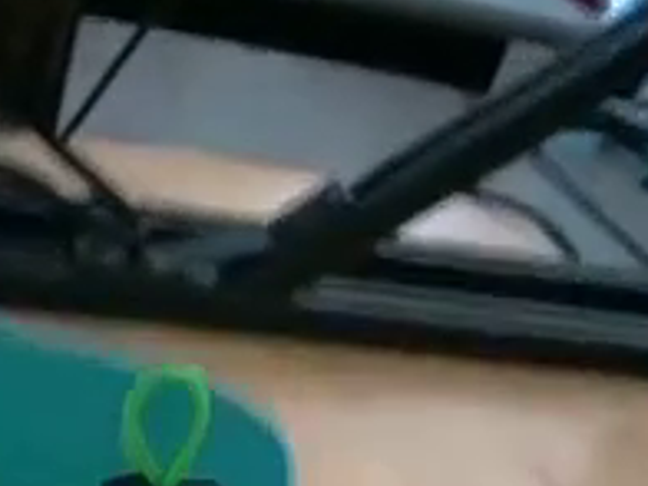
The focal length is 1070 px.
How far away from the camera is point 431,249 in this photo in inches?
19.94

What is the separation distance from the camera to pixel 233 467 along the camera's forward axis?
10.89 inches

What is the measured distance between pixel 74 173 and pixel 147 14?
0.920 ft

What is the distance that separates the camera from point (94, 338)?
1.284ft

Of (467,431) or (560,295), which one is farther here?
(560,295)

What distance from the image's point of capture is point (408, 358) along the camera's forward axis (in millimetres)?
459

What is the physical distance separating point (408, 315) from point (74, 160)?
149mm

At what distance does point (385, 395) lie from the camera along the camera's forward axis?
1.399 ft

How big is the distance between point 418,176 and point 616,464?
134 millimetres

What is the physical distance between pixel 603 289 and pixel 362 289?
0.129 metres

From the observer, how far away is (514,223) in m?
0.606

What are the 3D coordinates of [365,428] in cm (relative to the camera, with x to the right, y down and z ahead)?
(1.4, 6.8, 40.2)

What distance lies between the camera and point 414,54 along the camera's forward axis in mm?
787

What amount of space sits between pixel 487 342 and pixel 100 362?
9.06 inches

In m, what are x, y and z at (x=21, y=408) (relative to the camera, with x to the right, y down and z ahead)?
(-0.081, 0.044, 0.277)

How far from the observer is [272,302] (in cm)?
42.6

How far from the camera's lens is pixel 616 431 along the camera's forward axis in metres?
0.463

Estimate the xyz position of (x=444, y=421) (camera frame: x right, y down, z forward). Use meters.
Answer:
(0.044, 0.068, 0.423)

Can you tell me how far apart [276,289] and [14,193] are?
109mm
